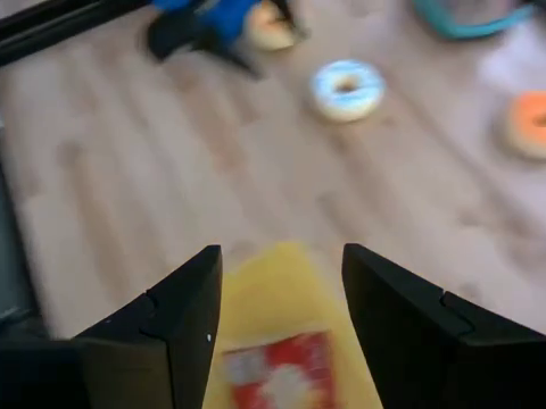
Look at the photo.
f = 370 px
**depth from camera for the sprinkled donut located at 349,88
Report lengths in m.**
0.460 metres or so.

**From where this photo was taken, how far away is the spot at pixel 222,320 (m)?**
I'd say 0.375 metres.

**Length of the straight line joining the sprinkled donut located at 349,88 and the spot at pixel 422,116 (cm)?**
Best guess: 9.5 centimetres.

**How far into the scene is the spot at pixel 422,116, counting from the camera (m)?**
0.460 metres from the camera.

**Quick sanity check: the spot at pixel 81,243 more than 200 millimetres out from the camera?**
yep

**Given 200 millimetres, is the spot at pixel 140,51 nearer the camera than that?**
nope

